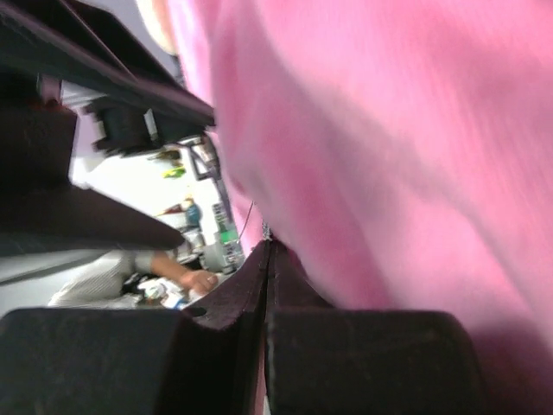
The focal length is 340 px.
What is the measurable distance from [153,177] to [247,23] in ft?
9.447

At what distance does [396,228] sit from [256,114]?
0.058 metres

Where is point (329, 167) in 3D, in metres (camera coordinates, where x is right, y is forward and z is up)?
(0.012, 0.088, 0.010)

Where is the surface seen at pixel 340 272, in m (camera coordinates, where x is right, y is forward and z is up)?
(0.015, 0.087, -0.017)

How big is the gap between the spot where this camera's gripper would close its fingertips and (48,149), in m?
0.120

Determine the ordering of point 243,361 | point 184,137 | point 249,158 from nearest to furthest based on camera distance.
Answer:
point 243,361, point 249,158, point 184,137

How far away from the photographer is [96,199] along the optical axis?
171 mm

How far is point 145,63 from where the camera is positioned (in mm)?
145

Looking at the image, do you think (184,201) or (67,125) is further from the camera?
(184,201)

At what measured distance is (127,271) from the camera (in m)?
1.167

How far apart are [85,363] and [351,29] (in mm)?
75

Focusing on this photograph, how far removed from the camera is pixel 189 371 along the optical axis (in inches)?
1.51

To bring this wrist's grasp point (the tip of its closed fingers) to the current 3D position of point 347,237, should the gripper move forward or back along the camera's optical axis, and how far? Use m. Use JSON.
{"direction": "back", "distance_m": 0.064}

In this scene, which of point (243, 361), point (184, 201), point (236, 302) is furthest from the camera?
point (184, 201)

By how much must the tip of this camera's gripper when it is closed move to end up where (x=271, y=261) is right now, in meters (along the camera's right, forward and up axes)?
(0.001, -0.033, -0.001)

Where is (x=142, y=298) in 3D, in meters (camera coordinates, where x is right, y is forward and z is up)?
(-0.447, 1.071, -0.294)

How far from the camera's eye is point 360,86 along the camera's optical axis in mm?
72

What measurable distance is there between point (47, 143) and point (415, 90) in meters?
0.173

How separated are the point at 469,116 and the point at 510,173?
0.45 inches

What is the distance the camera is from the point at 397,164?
0.068 metres

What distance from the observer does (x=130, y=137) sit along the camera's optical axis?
1.460 feet

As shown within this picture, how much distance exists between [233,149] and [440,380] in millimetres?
98

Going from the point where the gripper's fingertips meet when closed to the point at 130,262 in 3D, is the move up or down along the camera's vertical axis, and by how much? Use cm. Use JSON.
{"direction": "down", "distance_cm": 18.0}

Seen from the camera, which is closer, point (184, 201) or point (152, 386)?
point (152, 386)

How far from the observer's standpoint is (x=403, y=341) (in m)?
0.032

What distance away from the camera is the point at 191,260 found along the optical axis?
120.7 centimetres

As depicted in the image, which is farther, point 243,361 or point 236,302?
point 236,302
